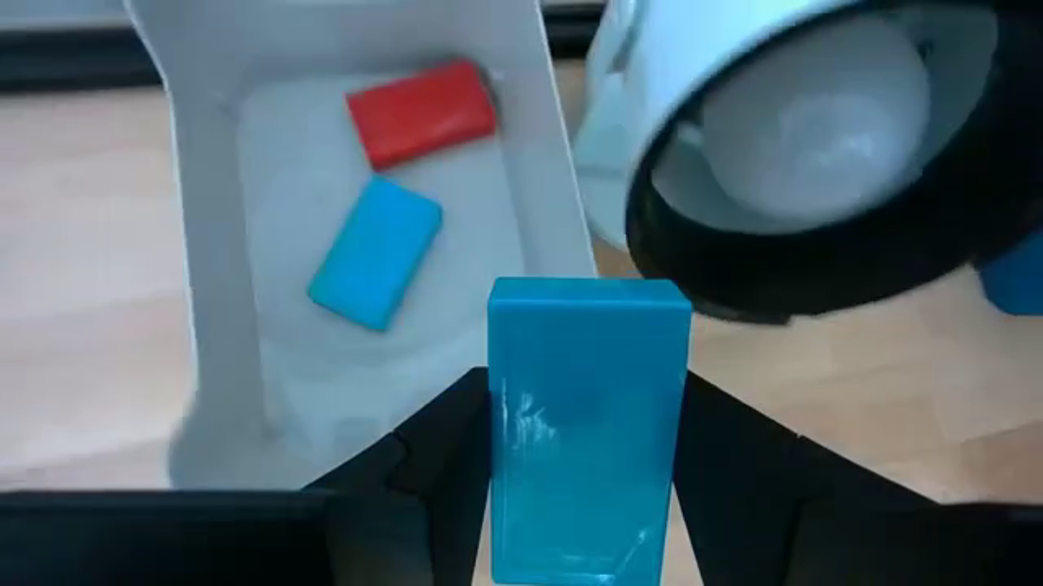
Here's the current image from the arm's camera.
Measured along its longest side, the red block at (426,113) is about 2.4 inches.
